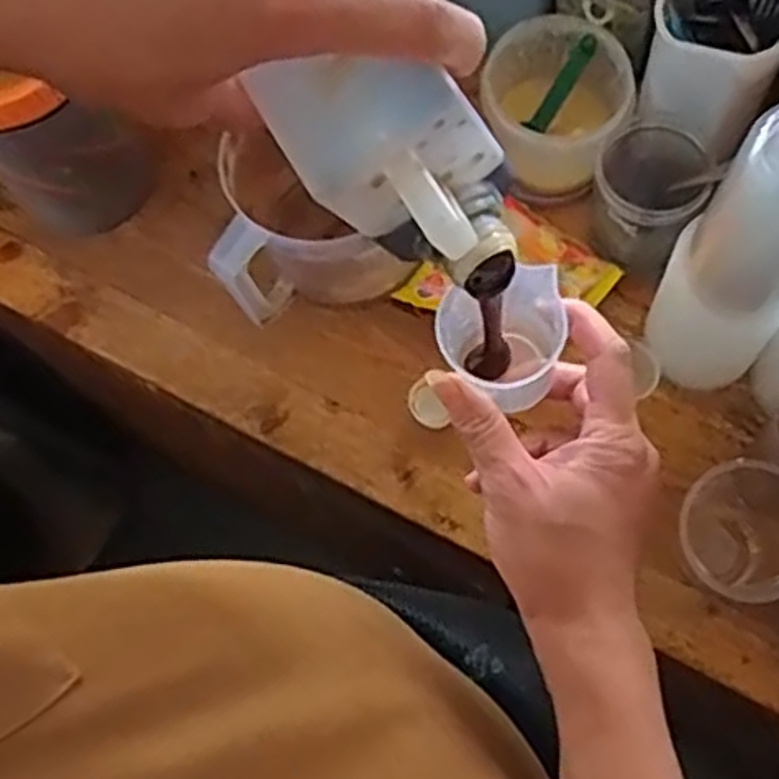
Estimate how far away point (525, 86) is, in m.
0.716
